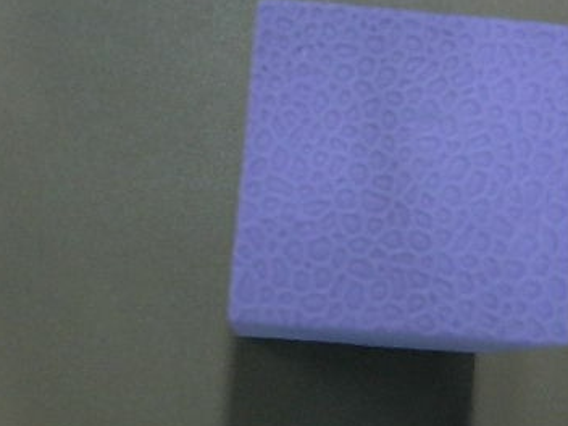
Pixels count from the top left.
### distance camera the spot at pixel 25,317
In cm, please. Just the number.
18.8

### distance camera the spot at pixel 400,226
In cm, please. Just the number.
13.5

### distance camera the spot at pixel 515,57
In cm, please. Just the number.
14.2

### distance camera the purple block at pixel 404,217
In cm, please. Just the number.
13.6

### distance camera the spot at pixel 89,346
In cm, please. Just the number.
18.7

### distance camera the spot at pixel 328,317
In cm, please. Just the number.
13.2

